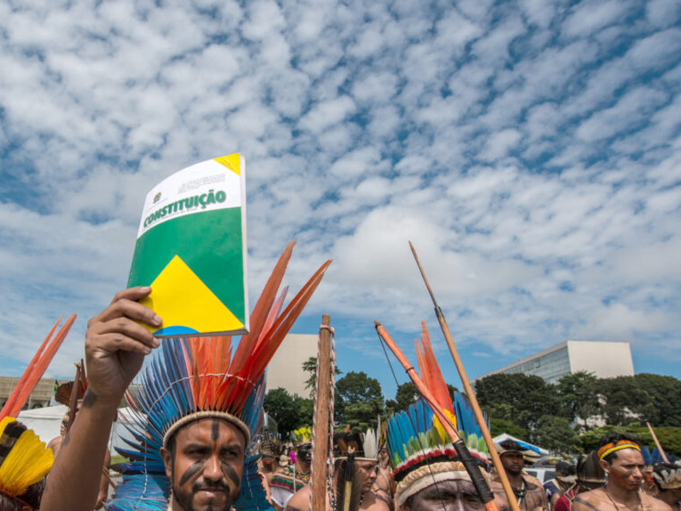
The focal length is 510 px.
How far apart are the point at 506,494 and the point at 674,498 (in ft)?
19.9

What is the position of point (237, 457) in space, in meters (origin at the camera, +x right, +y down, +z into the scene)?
(-0.45, 0.88, 2.11)

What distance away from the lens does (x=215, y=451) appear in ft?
6.66

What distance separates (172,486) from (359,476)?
0.81 meters

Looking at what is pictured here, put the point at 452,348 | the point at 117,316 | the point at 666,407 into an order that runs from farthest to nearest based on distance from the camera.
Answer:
1. the point at 666,407
2. the point at 452,348
3. the point at 117,316

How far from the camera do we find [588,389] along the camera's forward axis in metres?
73.9

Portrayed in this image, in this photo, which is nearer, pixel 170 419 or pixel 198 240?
pixel 198 240

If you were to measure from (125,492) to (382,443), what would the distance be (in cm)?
257

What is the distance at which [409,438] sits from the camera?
2.73 m

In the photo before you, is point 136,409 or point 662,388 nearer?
point 136,409

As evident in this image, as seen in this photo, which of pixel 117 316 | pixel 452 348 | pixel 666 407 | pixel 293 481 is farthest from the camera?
pixel 666 407

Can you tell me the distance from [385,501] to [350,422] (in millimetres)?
2077

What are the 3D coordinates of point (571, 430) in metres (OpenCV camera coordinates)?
(22.44, 17.38, 51.03)

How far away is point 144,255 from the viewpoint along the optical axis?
1.50 m

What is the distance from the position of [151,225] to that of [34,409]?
346 inches

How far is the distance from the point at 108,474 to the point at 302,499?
2878mm

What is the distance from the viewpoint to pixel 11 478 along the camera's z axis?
2.07 m

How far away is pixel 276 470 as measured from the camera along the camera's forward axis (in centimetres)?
935

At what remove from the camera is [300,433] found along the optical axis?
944 centimetres

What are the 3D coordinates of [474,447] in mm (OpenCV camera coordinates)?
(716, 1054, 2774)

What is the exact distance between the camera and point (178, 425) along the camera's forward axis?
2122 mm

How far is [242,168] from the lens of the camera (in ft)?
5.11

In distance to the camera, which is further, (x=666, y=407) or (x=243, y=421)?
(x=666, y=407)
